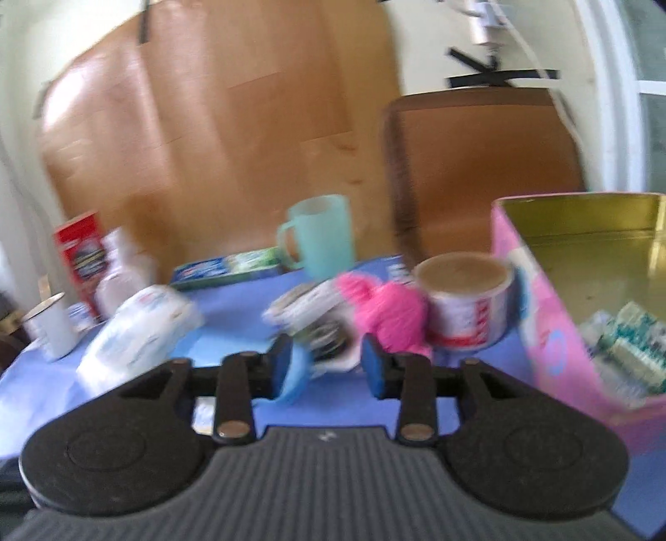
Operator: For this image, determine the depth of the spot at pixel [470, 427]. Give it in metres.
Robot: 0.053 metres, roughly.
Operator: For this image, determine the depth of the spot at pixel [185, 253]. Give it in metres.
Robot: 0.559 metres, roughly.
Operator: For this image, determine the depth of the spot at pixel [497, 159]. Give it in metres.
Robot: 0.403 metres, roughly.
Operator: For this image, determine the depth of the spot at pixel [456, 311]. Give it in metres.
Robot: 0.217 metres, roughly.
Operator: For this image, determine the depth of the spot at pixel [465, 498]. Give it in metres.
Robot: 0.036 metres, roughly.
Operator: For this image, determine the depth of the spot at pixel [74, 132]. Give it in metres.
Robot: 0.446 metres, roughly.
